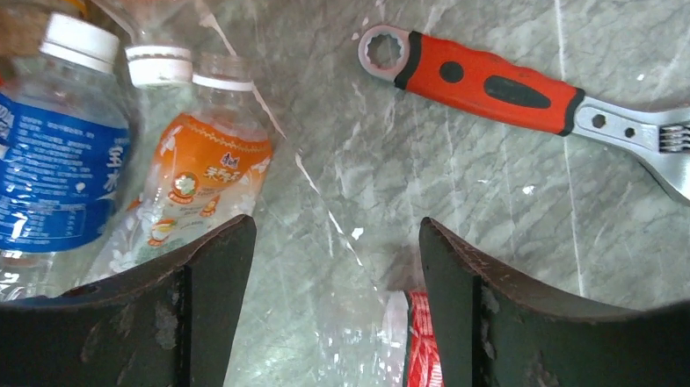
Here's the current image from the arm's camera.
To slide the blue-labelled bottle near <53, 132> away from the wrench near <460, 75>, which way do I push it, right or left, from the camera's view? left
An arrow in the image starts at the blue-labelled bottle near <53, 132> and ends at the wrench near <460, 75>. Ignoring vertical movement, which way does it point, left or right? right
